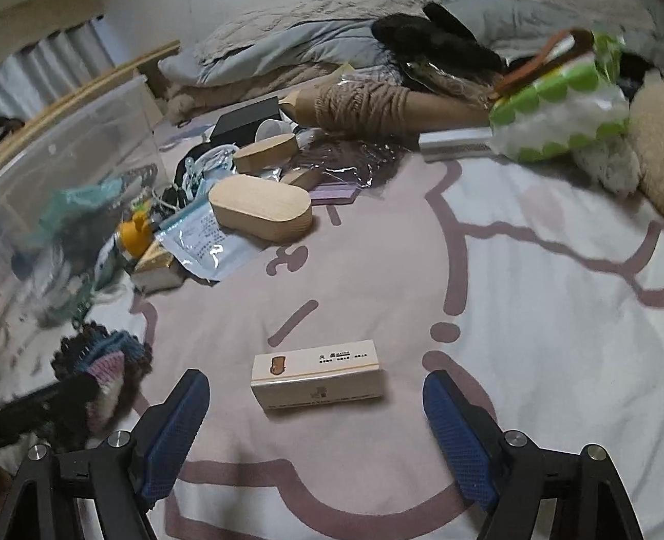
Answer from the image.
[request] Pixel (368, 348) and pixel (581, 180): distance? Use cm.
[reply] Roughly 21.0 centimetres.
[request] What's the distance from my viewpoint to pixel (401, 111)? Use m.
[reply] Roughly 0.249 metres.
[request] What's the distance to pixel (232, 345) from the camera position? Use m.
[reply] Roughly 0.171 metres.
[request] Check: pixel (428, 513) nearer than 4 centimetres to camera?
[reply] No.
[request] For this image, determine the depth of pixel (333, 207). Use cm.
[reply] Roughly 25.0 centimetres.
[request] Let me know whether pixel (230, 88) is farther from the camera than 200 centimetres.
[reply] No.
